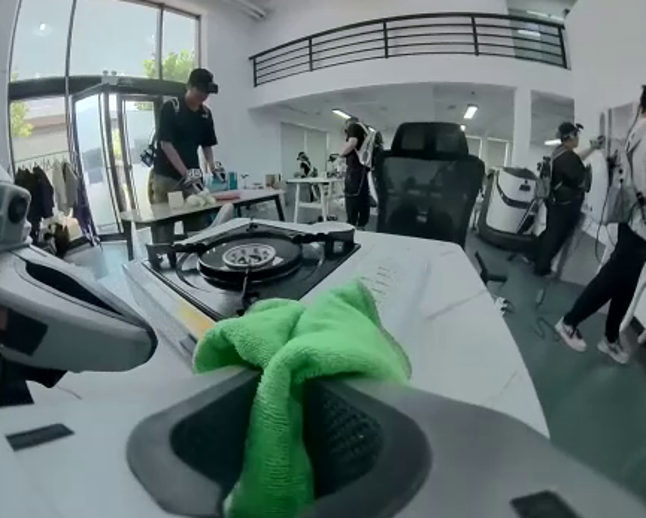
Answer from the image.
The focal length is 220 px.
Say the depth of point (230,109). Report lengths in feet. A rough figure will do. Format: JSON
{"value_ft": 13}
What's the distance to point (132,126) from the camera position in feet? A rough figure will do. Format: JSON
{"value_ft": 9}
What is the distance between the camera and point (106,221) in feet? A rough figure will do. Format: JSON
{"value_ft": 9}
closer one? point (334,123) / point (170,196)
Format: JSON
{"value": "point (170,196)"}
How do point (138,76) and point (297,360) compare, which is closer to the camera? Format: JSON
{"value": "point (297,360)"}
